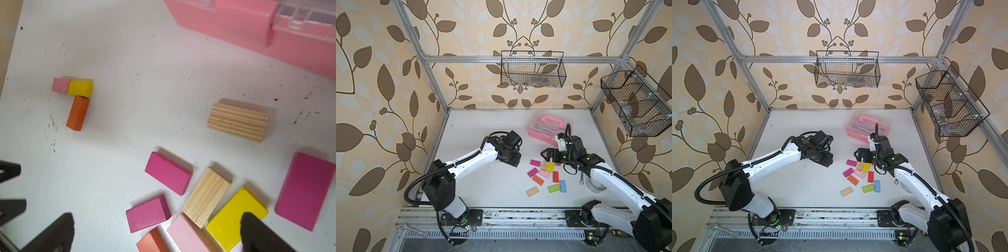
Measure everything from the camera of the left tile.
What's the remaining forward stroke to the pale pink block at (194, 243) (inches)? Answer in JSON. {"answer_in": 2.2}
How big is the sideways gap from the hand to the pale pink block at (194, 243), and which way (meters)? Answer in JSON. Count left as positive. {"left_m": -0.045}
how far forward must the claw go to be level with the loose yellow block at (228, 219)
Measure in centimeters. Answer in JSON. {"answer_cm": 6.0}
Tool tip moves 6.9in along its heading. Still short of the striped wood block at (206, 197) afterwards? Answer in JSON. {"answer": false}
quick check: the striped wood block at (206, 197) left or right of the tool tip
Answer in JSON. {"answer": "right"}
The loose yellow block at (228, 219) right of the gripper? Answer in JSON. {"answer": true}
